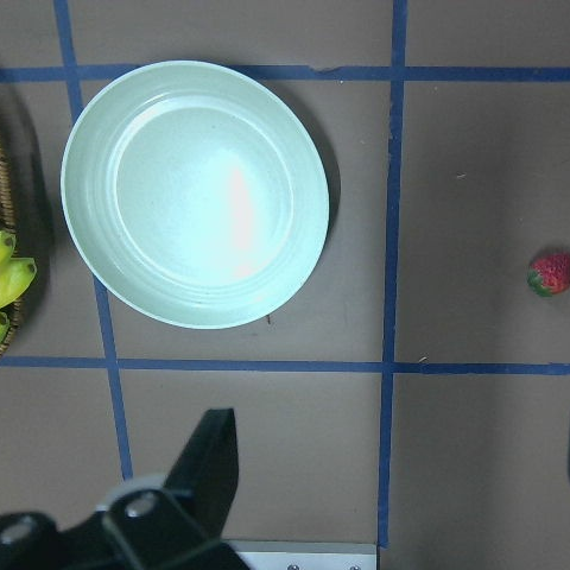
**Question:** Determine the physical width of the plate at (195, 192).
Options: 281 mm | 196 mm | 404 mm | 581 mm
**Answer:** 196 mm

